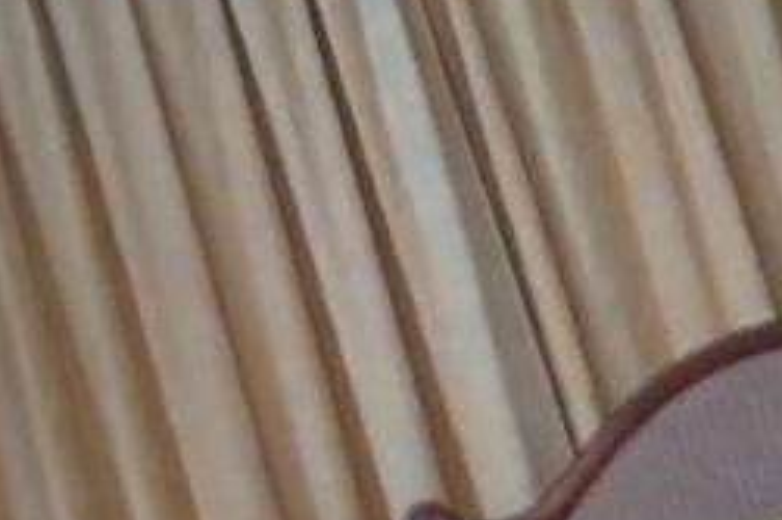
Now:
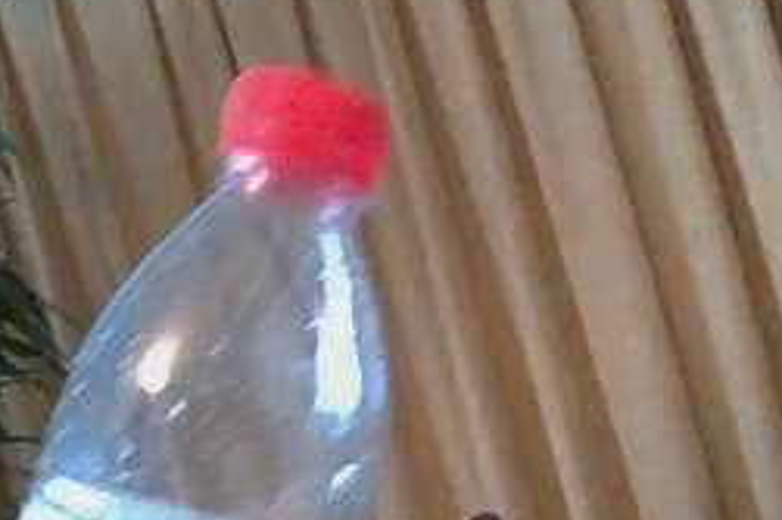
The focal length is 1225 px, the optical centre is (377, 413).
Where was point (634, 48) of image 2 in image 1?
[234, 203]
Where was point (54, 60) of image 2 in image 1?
out of view
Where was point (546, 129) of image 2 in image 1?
[150, 275]
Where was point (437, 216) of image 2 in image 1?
[38, 356]
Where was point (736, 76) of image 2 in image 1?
[328, 234]
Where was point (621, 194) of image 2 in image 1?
[222, 340]
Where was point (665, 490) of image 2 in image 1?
out of view
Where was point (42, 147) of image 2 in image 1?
out of view
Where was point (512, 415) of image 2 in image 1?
out of view
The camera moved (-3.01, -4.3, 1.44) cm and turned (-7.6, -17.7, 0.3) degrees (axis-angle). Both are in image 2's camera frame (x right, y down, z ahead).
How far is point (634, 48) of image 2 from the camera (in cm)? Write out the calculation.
Same point in image 1: (234, 203)
Lens distortion: small
Without the rotation = (234, 203) rotated by (7.6, 17.7, -0.3) degrees = (617, 26)
Shift in y = 26 - 48 = -22 px
Pixels from centre = 26 - 413 = -387 px
Depth = (focal length * move down - pixels from centre * move ahead) / shift = (1225 * (-4.3) - (-387) * 1.44) / (-22) = (-5267.5 - (-557.28)) / (-22) = -4710.22 / (-22) = 214.1 cm
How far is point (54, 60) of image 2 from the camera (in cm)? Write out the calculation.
Same point in image 1: out of view, so can't triangulate
Depth: about 268.4 cm
